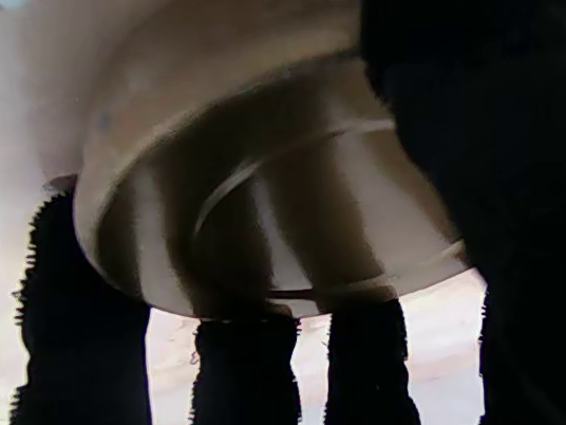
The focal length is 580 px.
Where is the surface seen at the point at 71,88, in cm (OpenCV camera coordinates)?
(-3.3, -1.9, 9.6)

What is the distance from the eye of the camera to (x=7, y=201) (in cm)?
11.9

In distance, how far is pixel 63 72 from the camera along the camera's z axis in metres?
0.092

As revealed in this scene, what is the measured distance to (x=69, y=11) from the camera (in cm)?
8.3

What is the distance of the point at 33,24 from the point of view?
0.083 metres

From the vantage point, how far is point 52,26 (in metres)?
0.084

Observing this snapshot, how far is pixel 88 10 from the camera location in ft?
0.275

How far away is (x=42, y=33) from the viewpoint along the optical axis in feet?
0.279

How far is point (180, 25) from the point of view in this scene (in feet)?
0.286

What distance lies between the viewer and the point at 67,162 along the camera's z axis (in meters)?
0.112
